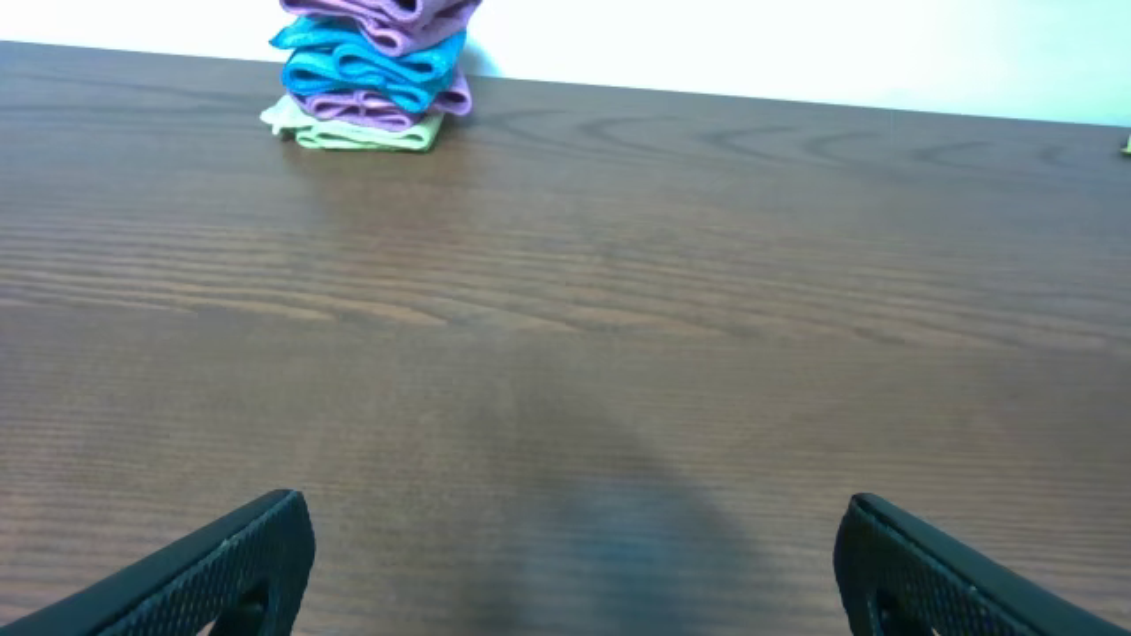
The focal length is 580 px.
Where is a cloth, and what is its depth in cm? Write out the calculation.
Pixel: (331, 135)
Opposite edges: (260, 117), (434, 137)
Size in the image = √((434 − 260)² + (137 − 117)²) = 175 px
True size ≈ 13.8 cm
Distance = focal length × true size ÷ size in the image = 580 × 13.8 ÷ 175 = 45.7 cm
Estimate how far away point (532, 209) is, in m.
0.410
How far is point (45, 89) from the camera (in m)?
0.482
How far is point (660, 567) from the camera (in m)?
0.231
